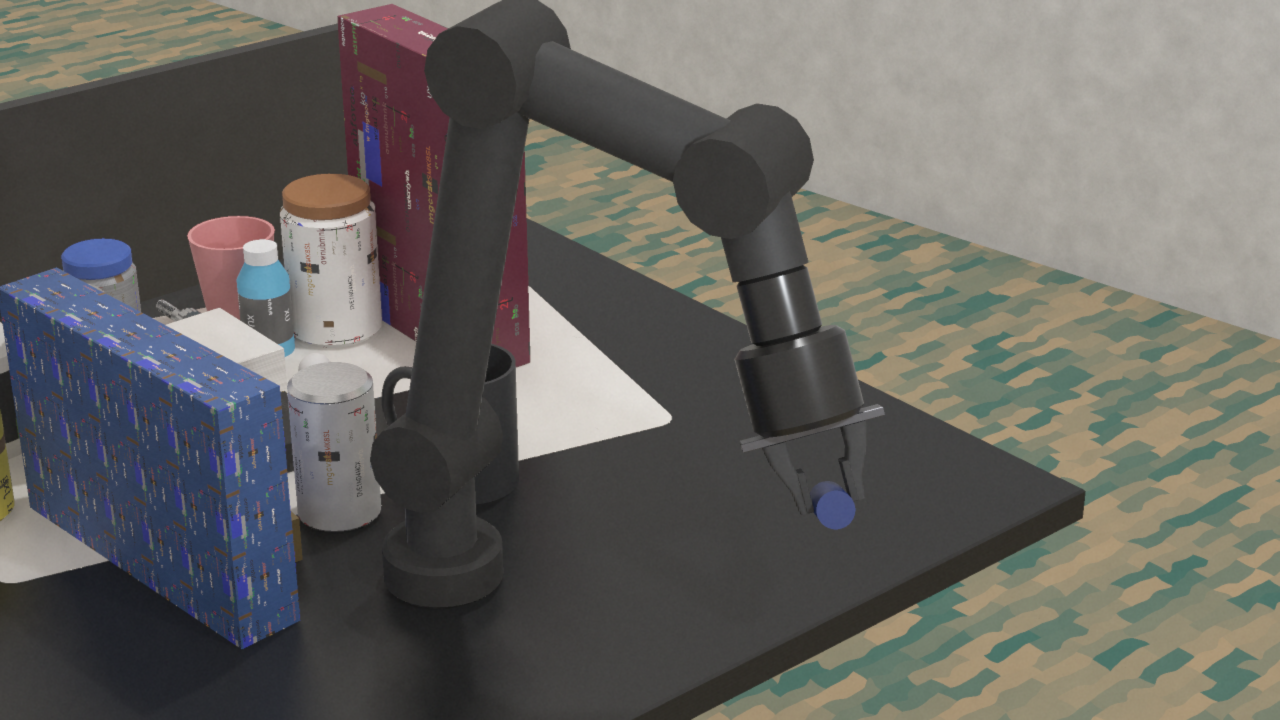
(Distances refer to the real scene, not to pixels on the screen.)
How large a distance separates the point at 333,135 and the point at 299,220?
565 mm

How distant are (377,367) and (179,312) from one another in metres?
0.200

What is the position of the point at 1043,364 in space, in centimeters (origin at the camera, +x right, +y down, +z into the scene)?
(70.4, 0.8, 375.4)

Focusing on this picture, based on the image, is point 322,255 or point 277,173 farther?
point 277,173

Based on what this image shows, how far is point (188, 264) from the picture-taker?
2.413m

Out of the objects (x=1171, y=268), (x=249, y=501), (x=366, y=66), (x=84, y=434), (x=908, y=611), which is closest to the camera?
(x=249, y=501)

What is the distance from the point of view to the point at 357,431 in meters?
1.657

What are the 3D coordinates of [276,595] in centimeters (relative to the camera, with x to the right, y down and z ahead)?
(-26.3, 17.0, 155.6)

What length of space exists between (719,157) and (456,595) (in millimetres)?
410

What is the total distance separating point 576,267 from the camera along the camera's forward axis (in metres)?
2.149

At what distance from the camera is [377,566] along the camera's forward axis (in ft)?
5.412

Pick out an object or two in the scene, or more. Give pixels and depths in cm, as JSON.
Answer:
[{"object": "jar", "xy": [331, 259], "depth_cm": 194.1}, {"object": "can", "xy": [333, 446], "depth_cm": 165.3}]

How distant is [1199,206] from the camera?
3.858 m

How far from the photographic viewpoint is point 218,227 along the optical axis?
6.685ft

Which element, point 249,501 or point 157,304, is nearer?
point 249,501

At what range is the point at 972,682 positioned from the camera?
290.3cm

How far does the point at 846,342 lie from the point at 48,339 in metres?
0.607

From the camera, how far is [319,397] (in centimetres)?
163.8
